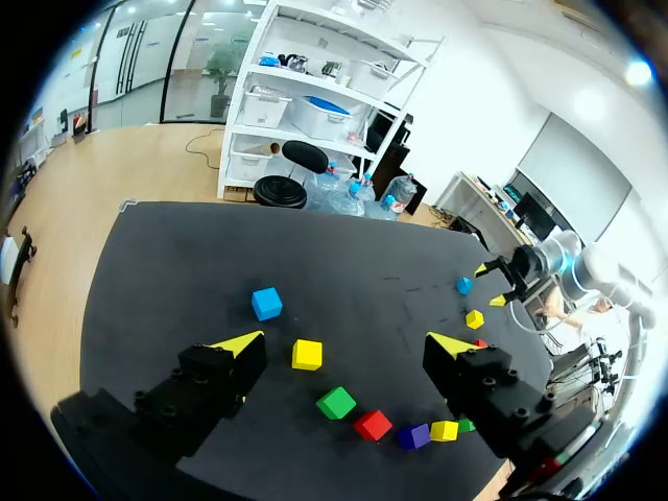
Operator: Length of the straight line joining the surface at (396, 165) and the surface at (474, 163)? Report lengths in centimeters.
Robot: 150.5 centimeters.
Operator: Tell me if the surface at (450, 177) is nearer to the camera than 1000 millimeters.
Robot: No.
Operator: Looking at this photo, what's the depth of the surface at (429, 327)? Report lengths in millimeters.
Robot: 384 millimeters.
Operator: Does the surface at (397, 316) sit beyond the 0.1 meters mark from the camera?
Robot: Yes.
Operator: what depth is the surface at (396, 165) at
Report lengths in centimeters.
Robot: 189.0 centimeters.
